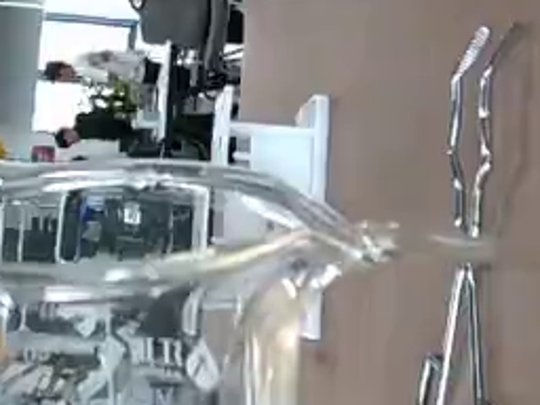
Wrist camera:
Which one is deeper in the image, the point at [281, 5] or the point at [519, 36]? Tell me briefly. -> Looks like the point at [281, 5].
80 cm: is the point at [448, 104] farther than that from the camera? Write 1 for yes and 0 for no. -> 0
Tell me the distance between the camera and the point at [87, 361]. Tell me briefly. -> I'd say 10.1 cm.
What's the z-distance of the point at [532, 45] from the camera? Tell me briefly. -> 39.6 cm, roughly.
Length of the straight line joining the point at [448, 104] and the point at [87, 361]? Tell me briefly. -> Roughly 41.6 cm.
Compared to the point at [243, 359], how much farther from the lens is the point at [519, 43]? Tell me briefly. -> 30.0 cm farther.
